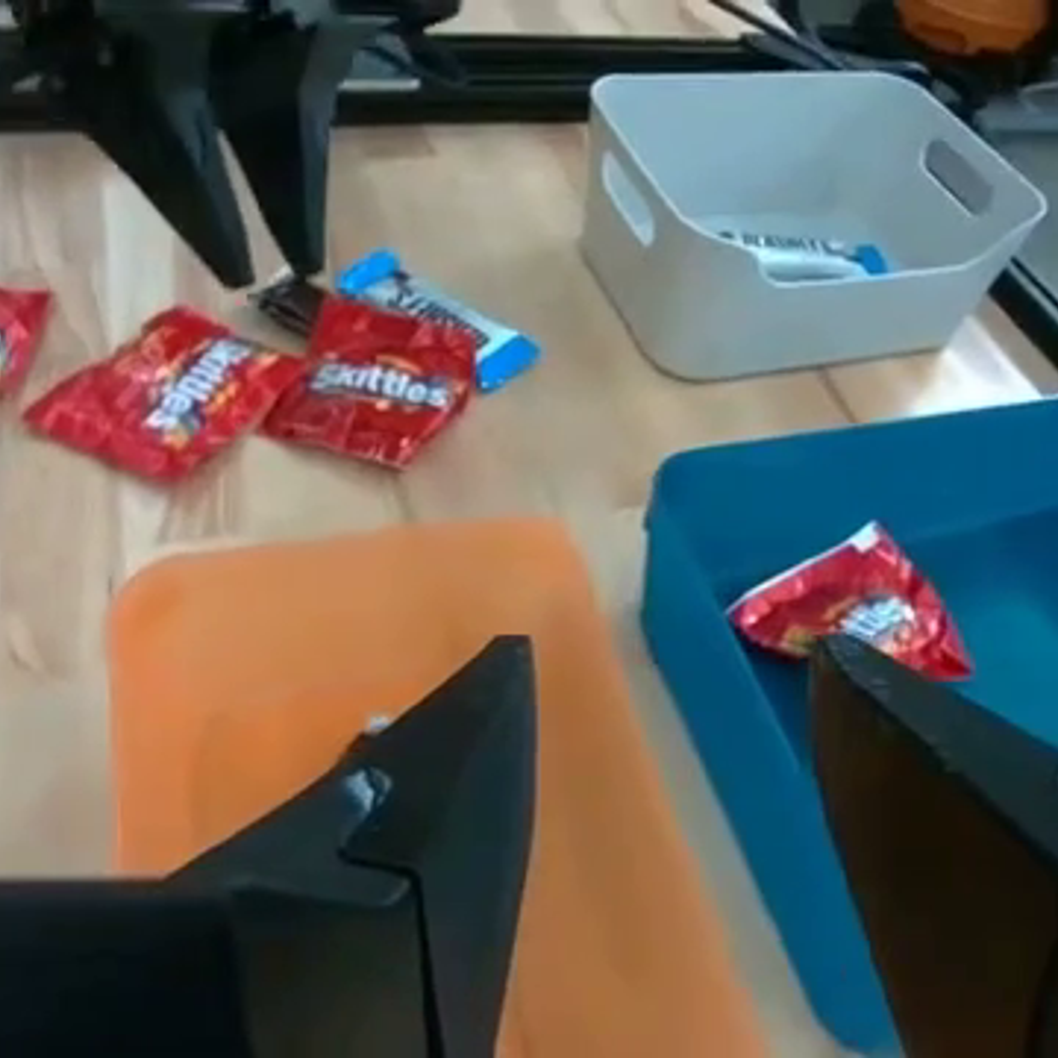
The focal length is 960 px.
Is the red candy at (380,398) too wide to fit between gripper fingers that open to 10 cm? No
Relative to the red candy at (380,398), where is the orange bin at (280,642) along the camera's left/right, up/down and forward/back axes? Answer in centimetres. Left: 0.9 cm, down: 8.6 cm and back: 9.1 cm
